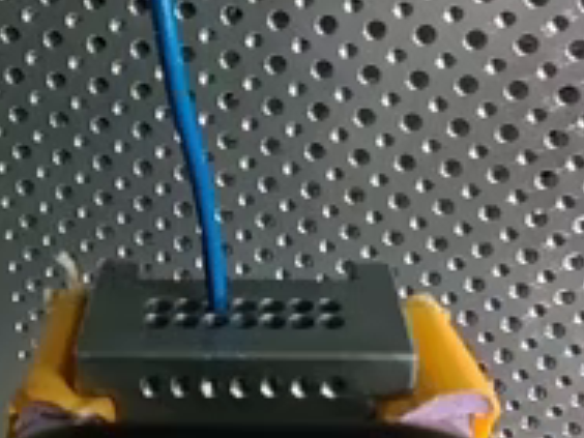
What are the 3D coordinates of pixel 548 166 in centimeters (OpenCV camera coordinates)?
(11.0, -2.3, 40.9)

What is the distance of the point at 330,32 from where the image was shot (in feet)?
1.283

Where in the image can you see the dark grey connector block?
(246, 327)

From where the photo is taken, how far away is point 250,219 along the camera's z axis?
44.4cm

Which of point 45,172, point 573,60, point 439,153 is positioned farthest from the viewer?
point 45,172

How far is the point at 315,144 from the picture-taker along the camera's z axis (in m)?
0.424

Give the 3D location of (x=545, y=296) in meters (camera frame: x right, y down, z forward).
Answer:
(0.117, 0.036, 0.446)

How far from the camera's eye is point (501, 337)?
0.462m

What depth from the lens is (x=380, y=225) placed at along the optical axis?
0.437 m

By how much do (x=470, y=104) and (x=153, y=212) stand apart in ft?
0.518

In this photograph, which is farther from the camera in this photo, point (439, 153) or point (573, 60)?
point (439, 153)

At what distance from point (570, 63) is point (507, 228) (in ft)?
0.268

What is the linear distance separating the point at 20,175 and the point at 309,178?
14.2cm

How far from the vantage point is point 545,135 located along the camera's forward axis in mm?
401

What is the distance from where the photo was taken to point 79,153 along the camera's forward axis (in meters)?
0.438

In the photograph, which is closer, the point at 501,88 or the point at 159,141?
the point at 501,88

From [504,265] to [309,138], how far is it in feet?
0.359

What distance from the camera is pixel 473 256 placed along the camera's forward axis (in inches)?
17.31
